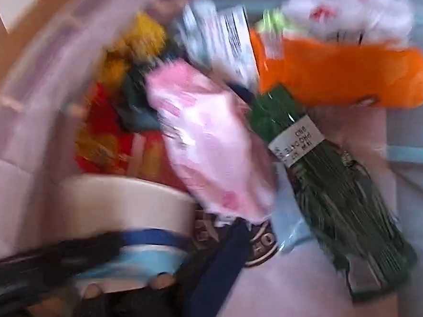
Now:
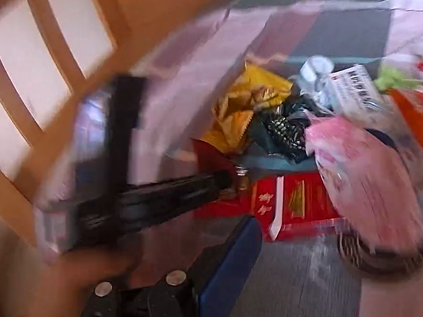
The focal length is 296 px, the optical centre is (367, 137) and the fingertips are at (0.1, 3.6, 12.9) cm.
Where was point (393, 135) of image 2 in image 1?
[255, 90]
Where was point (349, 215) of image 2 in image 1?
[190, 178]
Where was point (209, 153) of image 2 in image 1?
[93, 108]
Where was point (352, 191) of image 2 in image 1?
[188, 149]
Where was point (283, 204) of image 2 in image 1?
[140, 165]
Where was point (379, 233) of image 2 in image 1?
[219, 201]
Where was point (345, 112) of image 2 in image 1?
[212, 63]
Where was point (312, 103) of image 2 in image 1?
[184, 53]
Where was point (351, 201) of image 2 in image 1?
[189, 161]
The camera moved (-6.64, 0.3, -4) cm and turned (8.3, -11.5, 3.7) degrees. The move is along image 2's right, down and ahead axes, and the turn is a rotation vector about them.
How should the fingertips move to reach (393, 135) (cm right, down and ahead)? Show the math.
Same point in image 1: (255, 90)
Lens distortion: too large to triangulate
Depth by eye ≈ 27.4 cm
Right of the camera = (x − centre x) × depth ÷ focal length = (393 − 367) × 27.4 ÷ 296 = 2.4 cm
Down from the camera = (y − centre y) × depth ÷ focal length = (135 − 137) × 27.4 ÷ 296 = -0.2 cm
Offset = (right, down, depth) − fingertips = (2.4, -0.2, 27.4) − (0.1, 3.6, 12.9) = (2.3, -3.8, 14.5) cm
Is that point where the fingertips would close? no
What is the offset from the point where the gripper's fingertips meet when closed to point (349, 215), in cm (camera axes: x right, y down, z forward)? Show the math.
Same point in image 1: (190, 178)
Lens distortion: too large to triangulate
Depth by eye ≈ 22.0 cm
Right of the camera = (x − centre x) × depth ÷ focal length = (349 − 367) × 22.0 ÷ 296 = -1.3 cm
Down from the camera = (y − centre y) × depth ÷ focal length = (215 − 137) × 22.0 ÷ 296 = 5.8 cm
Offset = (right, down, depth) − fingertips = (-1.3, 5.8, 22.0) − (0.1, 3.6, 12.9) = (-1.4, 2.2, 9.1) cm
Is that point where the fingertips would close? no
